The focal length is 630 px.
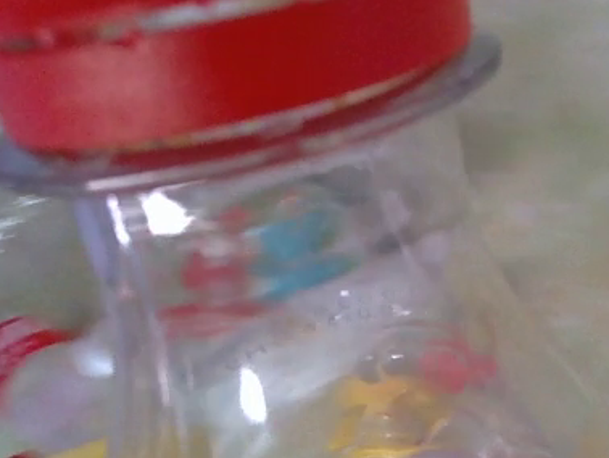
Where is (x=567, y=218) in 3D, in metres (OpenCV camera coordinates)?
(0.118, -0.005, 0.269)

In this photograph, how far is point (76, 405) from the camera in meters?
0.415

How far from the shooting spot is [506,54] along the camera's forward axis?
293mm

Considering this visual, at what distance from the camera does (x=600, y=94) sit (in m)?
0.265

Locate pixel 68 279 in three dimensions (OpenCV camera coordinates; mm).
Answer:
(-165, 35, 466)

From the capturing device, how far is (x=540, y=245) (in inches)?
10.85

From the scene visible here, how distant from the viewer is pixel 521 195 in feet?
0.928

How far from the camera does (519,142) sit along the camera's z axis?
0.285m

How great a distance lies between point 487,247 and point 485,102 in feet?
0.233

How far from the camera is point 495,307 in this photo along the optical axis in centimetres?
28.4

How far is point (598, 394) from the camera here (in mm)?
256

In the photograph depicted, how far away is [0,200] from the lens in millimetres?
426

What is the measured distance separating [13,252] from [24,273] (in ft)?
0.143

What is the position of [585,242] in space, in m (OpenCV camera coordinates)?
(0.124, 0.006, 0.264)
